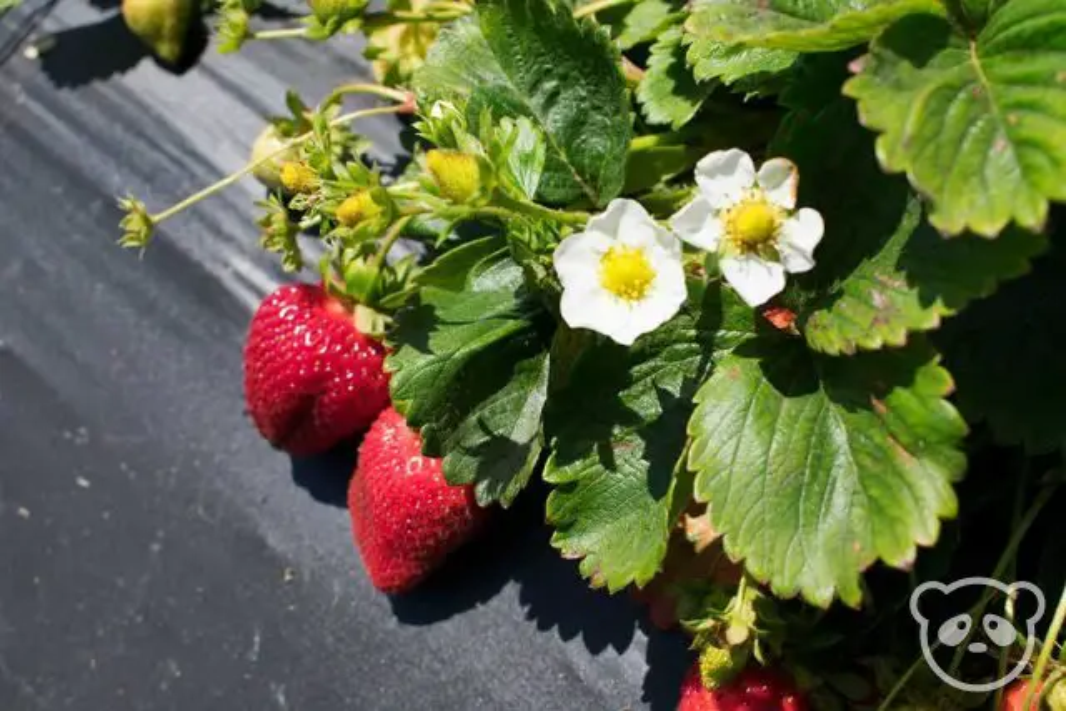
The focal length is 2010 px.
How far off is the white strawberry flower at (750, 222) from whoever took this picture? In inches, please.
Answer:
14.0
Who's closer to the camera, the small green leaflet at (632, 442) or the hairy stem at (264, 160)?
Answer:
small green leaflet
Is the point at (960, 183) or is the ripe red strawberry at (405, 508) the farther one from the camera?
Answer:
ripe red strawberry at (405, 508)
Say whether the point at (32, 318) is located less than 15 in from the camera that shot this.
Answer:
Nope
